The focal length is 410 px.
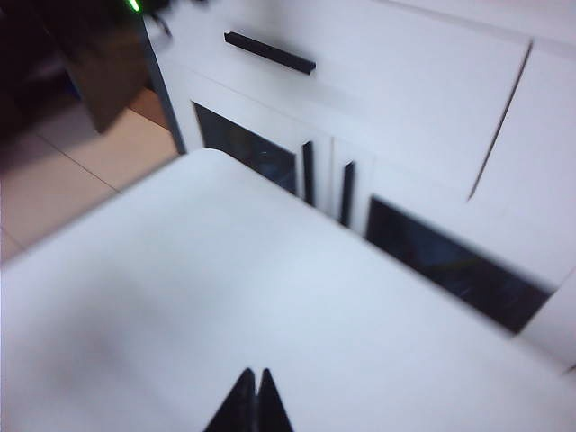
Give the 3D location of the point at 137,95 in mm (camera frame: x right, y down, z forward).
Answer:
(-828, -631, 2183)

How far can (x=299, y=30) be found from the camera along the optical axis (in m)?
0.489

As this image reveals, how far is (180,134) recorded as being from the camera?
88.9 cm

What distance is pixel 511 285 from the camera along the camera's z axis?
51.7 cm

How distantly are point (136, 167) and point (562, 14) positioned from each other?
1.786m

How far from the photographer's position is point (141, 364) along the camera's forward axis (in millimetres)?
485

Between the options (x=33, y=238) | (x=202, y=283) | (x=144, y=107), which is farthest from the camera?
(x=144, y=107)

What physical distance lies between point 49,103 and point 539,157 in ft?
8.097

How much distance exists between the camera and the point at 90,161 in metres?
1.890

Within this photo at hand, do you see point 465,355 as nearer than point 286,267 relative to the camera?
Yes

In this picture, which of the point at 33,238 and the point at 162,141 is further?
the point at 162,141

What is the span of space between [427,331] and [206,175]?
425mm

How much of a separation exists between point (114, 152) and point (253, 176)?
1474 mm

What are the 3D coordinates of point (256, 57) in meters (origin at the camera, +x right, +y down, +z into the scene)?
(-0.050, -0.219, 0.570)

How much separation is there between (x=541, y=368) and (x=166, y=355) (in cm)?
43.4

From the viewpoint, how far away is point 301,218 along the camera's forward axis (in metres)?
0.626

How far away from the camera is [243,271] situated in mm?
567

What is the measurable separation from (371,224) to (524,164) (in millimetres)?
261

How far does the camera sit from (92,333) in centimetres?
51.3

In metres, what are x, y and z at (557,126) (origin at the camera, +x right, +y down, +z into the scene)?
(0.233, -0.078, 0.363)

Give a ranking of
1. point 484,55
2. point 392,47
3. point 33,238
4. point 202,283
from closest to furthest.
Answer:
point 484,55
point 392,47
point 202,283
point 33,238

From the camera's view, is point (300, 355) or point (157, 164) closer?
point (300, 355)

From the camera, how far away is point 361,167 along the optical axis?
56.8 cm
